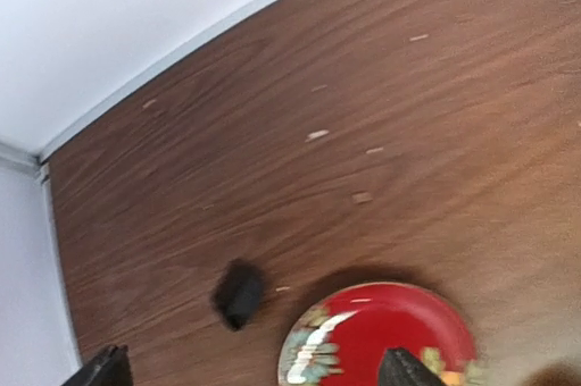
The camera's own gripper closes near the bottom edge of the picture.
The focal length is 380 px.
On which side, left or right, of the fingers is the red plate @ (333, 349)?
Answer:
right
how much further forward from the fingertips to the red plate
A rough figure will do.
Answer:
approx. 14 cm
